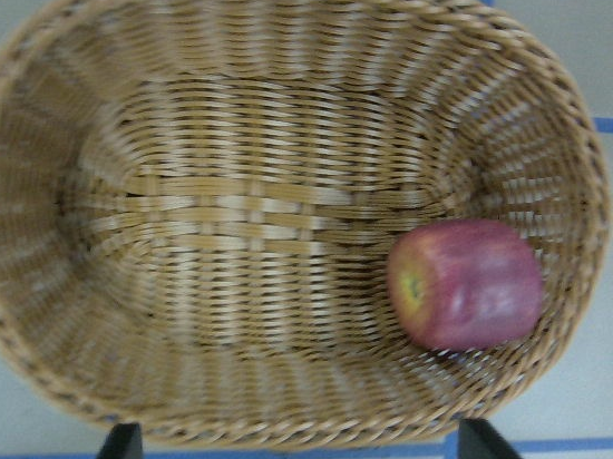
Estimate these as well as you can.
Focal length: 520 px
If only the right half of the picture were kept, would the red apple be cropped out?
no

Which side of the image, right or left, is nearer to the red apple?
right

